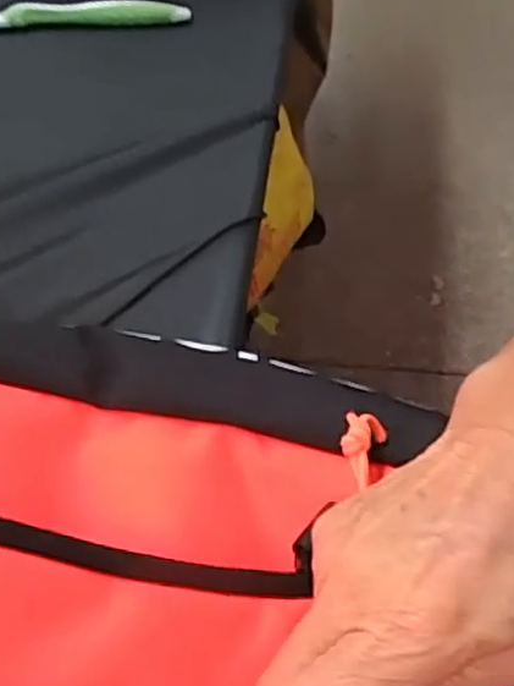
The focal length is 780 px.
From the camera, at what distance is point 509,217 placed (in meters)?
1.559

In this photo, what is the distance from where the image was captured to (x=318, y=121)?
1.450 meters

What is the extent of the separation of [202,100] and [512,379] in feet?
1.161

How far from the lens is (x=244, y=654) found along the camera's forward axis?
266 mm

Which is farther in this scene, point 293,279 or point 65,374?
point 293,279

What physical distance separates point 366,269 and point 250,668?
1.276 metres

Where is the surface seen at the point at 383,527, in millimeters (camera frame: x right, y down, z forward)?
(38, 55, 230)

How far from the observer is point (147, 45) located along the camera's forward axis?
21.05 inches

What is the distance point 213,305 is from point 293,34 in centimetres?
71.6

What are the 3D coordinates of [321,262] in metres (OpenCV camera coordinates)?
(0.118, -0.146, 1.456)

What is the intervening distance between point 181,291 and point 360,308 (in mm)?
1182

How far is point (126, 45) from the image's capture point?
1.755 feet

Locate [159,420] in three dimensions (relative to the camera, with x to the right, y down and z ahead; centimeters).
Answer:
(-4.0, 3.2, 31.9)

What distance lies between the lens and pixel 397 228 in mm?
1469

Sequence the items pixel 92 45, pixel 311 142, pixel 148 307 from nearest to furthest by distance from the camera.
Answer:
pixel 148 307 < pixel 92 45 < pixel 311 142

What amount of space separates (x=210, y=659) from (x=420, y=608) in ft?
0.297

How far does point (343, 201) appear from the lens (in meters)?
1.389

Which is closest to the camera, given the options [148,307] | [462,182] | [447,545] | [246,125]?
[447,545]

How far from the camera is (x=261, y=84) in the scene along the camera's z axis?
0.537m

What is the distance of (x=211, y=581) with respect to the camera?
0.272 meters

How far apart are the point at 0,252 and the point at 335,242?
108.4cm

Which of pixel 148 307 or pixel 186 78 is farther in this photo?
pixel 186 78

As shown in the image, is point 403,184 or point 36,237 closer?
point 36,237
